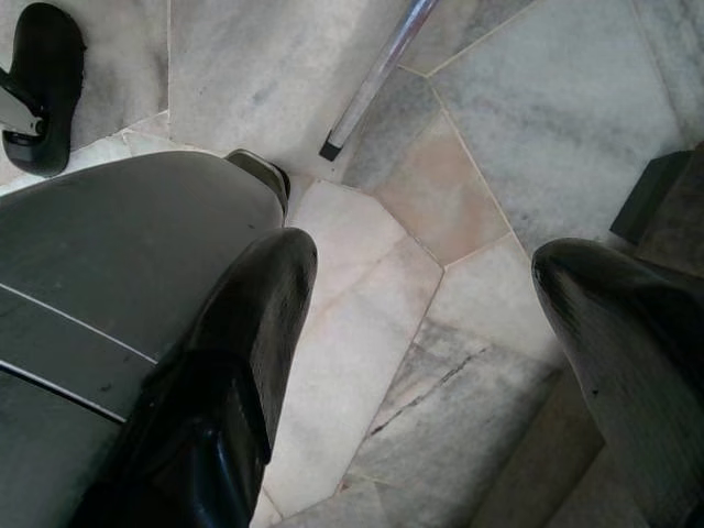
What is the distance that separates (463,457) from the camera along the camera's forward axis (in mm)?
735

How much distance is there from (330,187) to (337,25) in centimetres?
18.7

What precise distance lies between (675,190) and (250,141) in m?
0.504

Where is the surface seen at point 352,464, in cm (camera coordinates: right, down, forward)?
(0.0, 33.3, 71.0)

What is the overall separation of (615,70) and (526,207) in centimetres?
20.2

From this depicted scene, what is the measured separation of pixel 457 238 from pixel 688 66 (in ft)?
1.220

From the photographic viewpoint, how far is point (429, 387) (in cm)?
67.3

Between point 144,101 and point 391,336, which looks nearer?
point 144,101

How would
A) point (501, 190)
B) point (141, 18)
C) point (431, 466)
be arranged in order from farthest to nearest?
point (431, 466)
point (501, 190)
point (141, 18)

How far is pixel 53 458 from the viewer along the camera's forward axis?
0.229 feet

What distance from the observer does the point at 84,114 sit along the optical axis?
1.675 ft

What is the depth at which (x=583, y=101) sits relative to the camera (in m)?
0.570

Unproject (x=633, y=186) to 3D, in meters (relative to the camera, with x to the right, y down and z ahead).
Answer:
(0.388, -0.100, 0.607)

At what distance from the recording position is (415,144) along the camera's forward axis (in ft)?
1.836

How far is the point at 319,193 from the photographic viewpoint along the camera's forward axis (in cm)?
56.4

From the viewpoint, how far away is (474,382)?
0.681 m

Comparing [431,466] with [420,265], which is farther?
[431,466]

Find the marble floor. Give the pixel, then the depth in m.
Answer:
(440, 166), 0.572 m
